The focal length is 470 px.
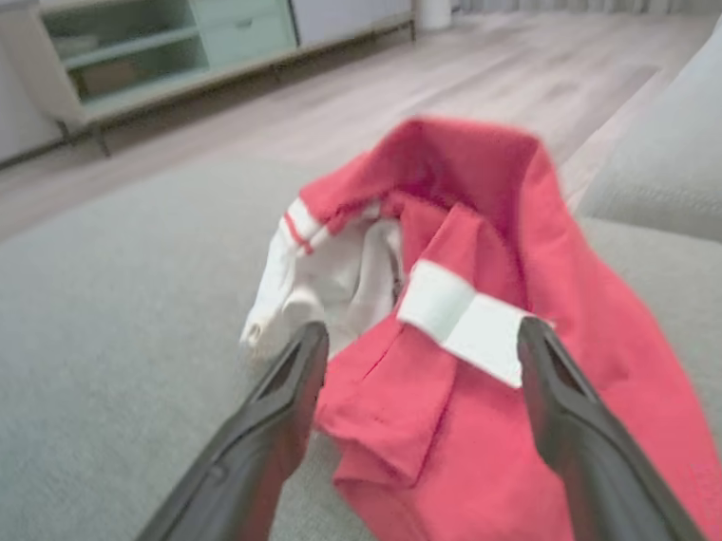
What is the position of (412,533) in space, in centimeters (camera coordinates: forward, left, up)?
(14.1, -1.6, -8.3)

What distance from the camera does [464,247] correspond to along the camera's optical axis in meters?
0.190

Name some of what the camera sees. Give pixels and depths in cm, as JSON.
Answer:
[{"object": "low cabinet", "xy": [186, 42], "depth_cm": 196.8}]

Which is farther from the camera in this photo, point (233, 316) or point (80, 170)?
point (80, 170)

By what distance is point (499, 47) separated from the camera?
95.56 inches

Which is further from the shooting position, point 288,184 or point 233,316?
point 288,184

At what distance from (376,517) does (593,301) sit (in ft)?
0.364

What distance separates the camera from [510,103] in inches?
65.81

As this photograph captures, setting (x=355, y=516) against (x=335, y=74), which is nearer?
(x=355, y=516)

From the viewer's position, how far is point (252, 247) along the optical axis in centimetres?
34.3

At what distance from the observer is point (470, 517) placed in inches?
5.07

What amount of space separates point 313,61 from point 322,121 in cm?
109.3

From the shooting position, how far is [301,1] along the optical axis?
2149mm

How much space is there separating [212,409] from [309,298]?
2.63 inches

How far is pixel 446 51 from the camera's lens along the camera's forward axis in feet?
8.202

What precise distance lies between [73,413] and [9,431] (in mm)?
33

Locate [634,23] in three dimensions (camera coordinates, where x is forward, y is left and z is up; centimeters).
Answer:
(249.9, -151.7, 138.5)

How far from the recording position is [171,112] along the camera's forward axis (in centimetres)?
219.2
